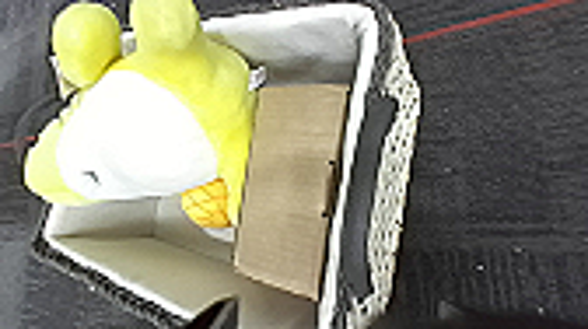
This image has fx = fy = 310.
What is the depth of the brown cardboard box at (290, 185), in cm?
24.6
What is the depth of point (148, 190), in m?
0.320
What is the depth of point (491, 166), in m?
0.315
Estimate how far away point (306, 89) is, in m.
0.249
